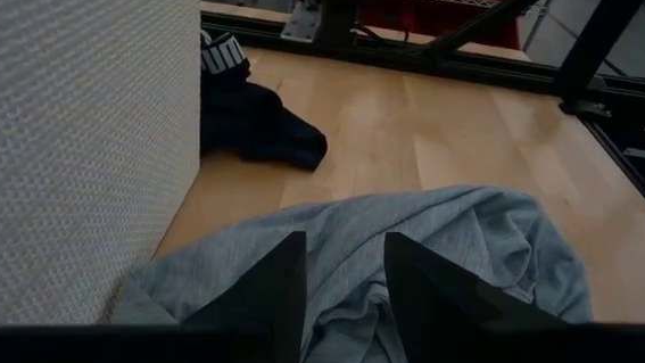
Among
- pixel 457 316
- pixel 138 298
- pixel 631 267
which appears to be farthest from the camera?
pixel 631 267

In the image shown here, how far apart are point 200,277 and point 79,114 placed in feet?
0.364

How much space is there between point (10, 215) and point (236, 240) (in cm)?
12.4

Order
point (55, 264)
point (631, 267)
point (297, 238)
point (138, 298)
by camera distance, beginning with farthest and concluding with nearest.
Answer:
point (631, 267) → point (138, 298) → point (55, 264) → point (297, 238)

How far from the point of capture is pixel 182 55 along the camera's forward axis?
22.9 centimetres

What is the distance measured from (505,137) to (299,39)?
32.1 centimetres

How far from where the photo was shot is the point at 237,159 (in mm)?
364

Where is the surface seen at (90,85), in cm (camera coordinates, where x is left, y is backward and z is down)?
(9.2, -14.4, -3.8)

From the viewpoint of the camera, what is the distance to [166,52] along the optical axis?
205mm

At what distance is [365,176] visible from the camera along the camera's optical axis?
371 mm

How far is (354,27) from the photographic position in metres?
0.557

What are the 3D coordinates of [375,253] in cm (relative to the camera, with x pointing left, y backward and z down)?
(-3.1, -21.8, 4.2)

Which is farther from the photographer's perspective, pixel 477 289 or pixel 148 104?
pixel 148 104

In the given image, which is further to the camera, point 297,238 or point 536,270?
point 536,270

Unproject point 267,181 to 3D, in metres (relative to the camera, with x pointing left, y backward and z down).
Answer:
(0.052, -0.347, 0.000)

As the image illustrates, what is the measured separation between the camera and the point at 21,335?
0.034 m

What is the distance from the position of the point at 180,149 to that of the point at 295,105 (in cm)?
21.7

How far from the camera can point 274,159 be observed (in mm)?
369

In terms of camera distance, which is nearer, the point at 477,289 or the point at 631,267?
the point at 477,289

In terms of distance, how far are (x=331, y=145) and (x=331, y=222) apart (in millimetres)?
174

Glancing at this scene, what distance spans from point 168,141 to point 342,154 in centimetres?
19.9

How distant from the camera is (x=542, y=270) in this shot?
0.249 metres

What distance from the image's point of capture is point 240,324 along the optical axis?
57mm
